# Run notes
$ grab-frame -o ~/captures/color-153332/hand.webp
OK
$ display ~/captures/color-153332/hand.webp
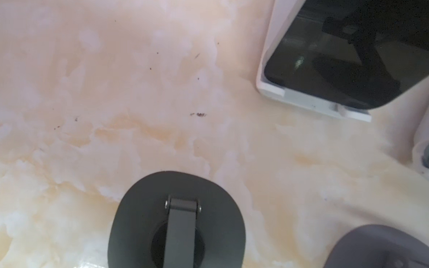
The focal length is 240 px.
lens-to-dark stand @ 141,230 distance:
13.3cm
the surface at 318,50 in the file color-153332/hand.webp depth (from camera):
13.2cm
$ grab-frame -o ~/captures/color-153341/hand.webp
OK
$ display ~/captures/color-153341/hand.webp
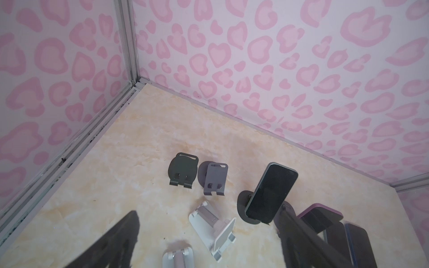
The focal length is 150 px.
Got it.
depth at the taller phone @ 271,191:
34.5cm
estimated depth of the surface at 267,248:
38.7cm
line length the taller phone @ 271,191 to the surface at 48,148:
56.9cm
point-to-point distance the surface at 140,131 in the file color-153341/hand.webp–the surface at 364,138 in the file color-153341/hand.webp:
78.5cm
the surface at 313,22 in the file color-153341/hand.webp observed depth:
36.2cm
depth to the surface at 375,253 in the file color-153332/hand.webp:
16.6cm
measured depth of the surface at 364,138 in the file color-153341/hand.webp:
54.3cm
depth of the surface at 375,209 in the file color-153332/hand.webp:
17.2cm
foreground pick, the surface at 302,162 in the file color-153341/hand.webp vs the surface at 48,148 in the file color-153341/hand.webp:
the surface at 48,148 in the file color-153341/hand.webp
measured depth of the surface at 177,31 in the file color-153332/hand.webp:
16.5cm
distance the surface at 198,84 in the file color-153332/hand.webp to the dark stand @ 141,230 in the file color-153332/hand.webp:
9.3cm
